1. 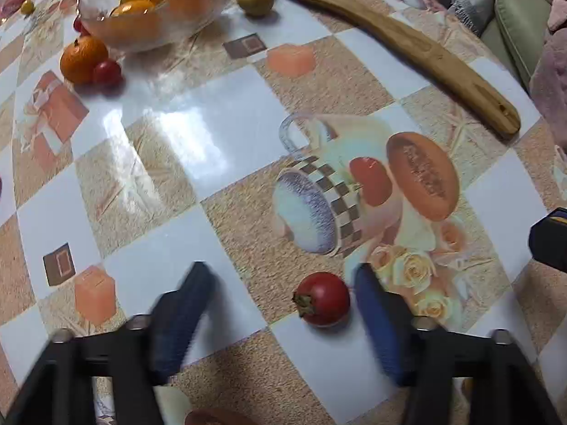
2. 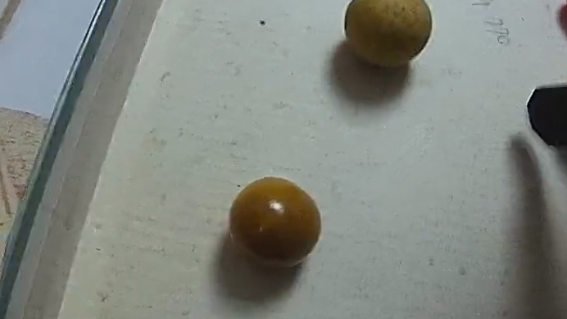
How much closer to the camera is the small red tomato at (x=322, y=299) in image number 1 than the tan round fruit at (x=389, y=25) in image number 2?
2.6cm.
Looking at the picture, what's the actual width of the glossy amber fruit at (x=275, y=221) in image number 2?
2.3cm.
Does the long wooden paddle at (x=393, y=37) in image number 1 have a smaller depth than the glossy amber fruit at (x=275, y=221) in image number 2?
No.
